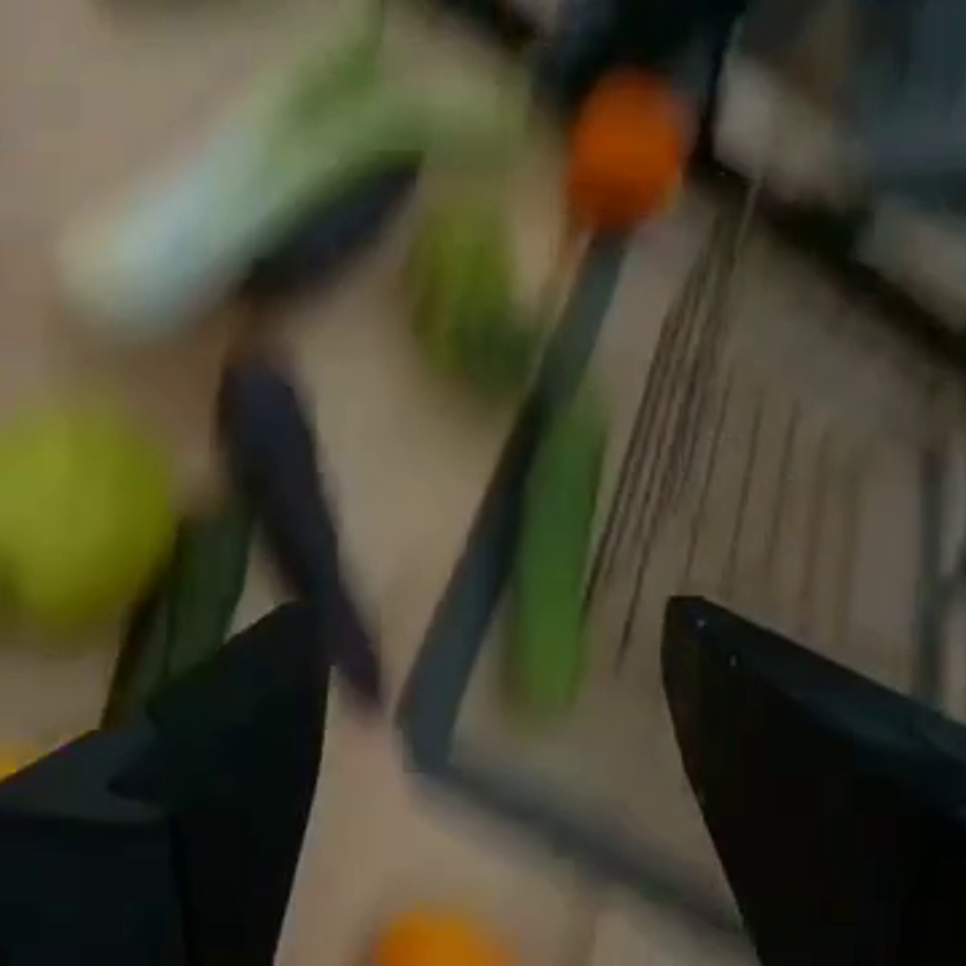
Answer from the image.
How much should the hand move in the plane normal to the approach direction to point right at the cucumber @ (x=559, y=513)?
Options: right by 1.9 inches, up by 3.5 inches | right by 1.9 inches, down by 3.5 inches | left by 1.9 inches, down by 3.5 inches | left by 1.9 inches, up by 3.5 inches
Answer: right by 1.9 inches, down by 3.5 inches
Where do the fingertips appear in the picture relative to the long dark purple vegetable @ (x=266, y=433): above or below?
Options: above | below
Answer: below
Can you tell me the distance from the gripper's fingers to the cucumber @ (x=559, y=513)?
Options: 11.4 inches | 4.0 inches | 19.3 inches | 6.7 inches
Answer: 11.4 inches
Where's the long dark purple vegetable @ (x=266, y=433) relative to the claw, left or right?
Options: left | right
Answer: left
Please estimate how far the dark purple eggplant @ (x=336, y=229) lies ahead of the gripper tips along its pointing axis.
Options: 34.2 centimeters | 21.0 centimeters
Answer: 34.2 centimeters
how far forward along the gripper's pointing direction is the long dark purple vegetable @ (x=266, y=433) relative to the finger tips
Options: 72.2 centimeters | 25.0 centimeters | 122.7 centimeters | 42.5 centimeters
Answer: 25.0 centimeters
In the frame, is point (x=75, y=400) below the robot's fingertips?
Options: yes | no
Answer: no
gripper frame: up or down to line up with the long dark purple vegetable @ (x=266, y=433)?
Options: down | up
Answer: down
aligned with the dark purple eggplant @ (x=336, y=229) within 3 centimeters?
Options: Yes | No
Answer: No
